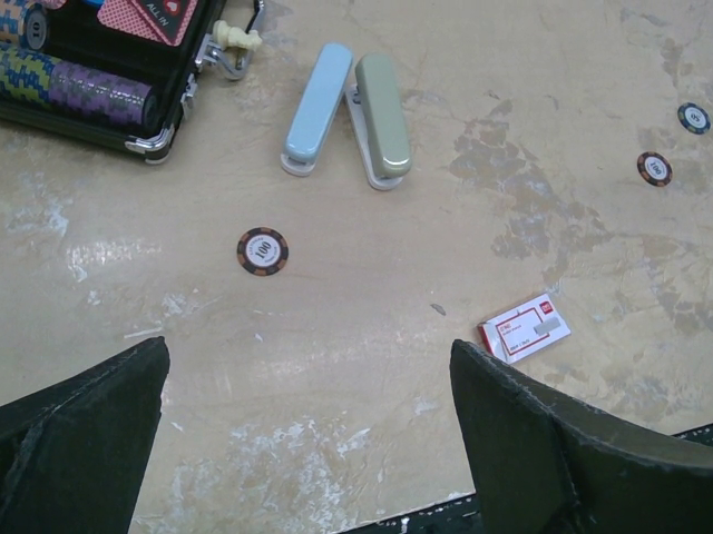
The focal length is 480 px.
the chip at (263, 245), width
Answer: roughly 39 mm
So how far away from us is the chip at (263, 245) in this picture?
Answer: roughly 377 mm
